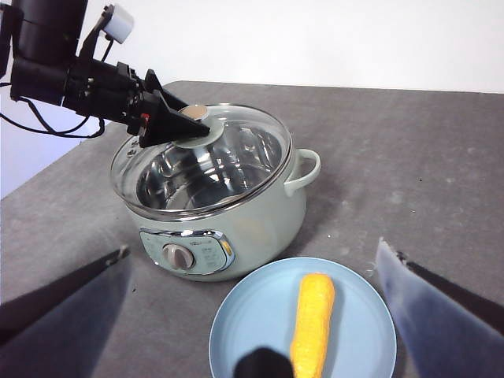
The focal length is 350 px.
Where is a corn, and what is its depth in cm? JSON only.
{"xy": [316, 297], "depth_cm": 39.8}
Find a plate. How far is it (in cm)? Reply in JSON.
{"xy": [256, 315], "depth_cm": 42.9}
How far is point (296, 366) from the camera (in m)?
0.35
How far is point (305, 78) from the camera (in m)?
0.87
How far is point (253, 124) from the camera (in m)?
0.54
